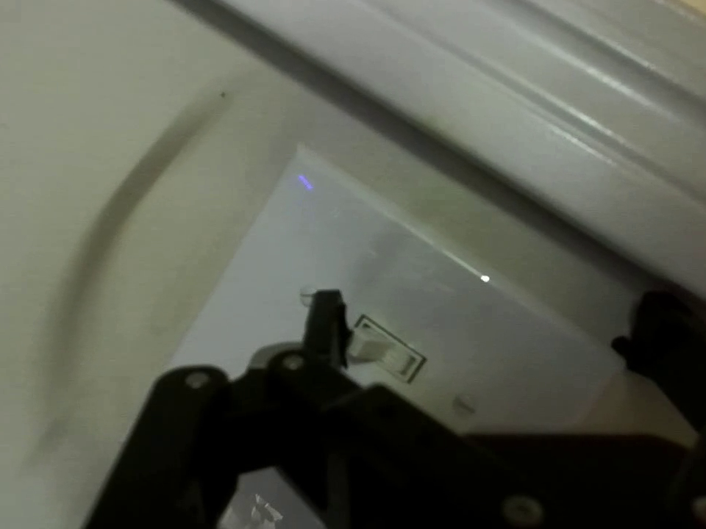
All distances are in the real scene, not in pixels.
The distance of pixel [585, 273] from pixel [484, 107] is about 58 millimeters.
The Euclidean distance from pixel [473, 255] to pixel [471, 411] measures 49 millimeters.
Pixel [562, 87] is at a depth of 148 millimeters.
